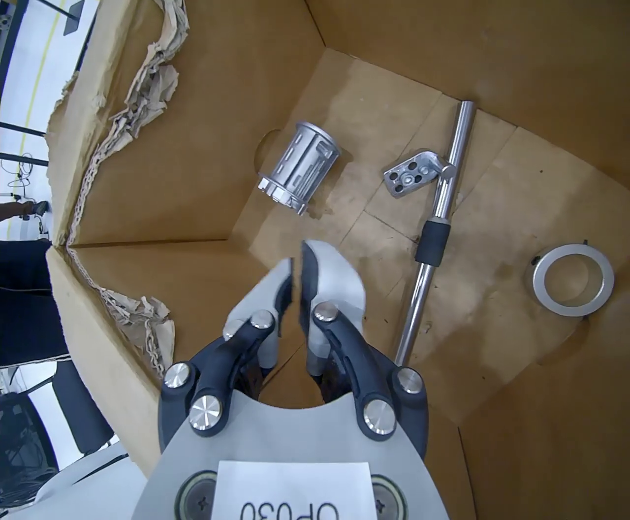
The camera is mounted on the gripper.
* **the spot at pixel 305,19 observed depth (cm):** 17.2
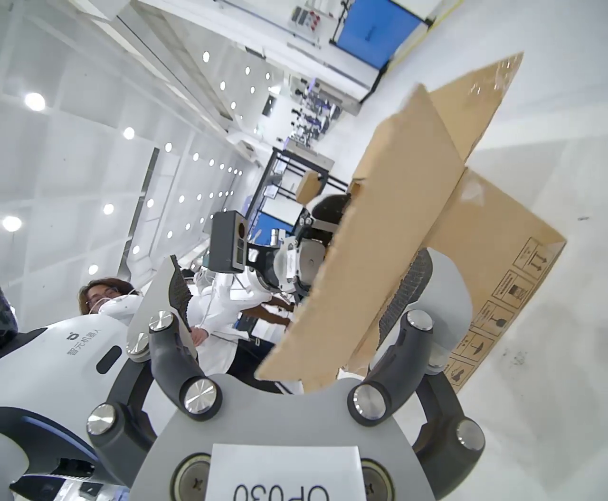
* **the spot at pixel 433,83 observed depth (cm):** 196.9
